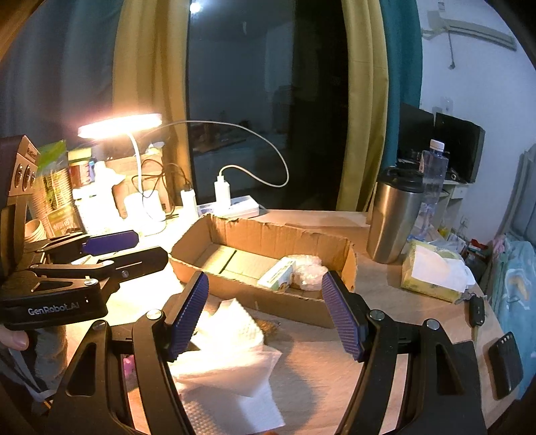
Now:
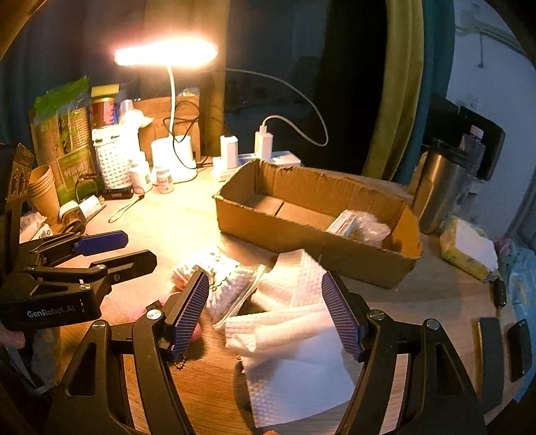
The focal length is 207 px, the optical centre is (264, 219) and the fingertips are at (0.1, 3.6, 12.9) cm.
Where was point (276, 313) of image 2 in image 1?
[210, 351]
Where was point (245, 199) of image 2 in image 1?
[199, 252]
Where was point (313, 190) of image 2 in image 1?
[259, 238]
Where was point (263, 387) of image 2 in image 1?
[195, 408]
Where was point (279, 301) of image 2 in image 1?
[212, 342]
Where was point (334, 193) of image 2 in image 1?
[279, 239]
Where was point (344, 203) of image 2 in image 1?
[289, 248]
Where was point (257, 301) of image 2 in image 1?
[194, 342]
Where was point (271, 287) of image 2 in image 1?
[206, 332]
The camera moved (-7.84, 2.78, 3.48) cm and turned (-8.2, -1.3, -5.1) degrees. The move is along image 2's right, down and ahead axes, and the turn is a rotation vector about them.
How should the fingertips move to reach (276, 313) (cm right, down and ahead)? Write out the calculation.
In image 1: (210, 351)
Lens distortion: too large to triangulate
Depth by eye ≈ 15.6 cm
Right of the camera ≈ 1.0 cm
Down from the camera ≈ 7.7 cm
Offset = (right, down, depth) − fingertips = (1.0, 7.7, 15.6) − (0.1, 3.6, 12.9) = (0.9, 4.1, 2.7) cm
If I closed now, would that point be between the fingertips? no
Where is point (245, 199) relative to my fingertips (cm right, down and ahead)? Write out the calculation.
In image 1: (199, 252)
Lens distortion: small
Corrected for the turn = (199, 252) rotated by (8.2, 1.3, 5.1) degrees = (203, 216)
Parallax in x = 203 − 245 = -42 px
Pixels from centre = 203 − 264 = -61 px
Depth = (focal length × move right − pixels from centre × move ahead) ÷ parallax = (207 × (-7.84) − (-61) × 3.48) ÷ (-42) = (-1622.88 − (-212.28)) ÷ (-42) = -1410.6 ÷ (-42) = 33.6 cm
Right of the camera = (x − centre x) × depth ÷ focal length = (245 − 264) × 33.6 ÷ 207 = -3.1 cm
Down from the camera = (y − centre y) × depth ÷ focal length = (199 − 219) × 33.6 ÷ 207 = -3.2 cm
Offset = (right, down, depth) − fingertips = (-3.1, -3.2, 33.6) − (0.1, 3.6, 12.9) = (-3.2, -6.8, 20.7) cm
If I closed now, would that point be between the fingertips? no
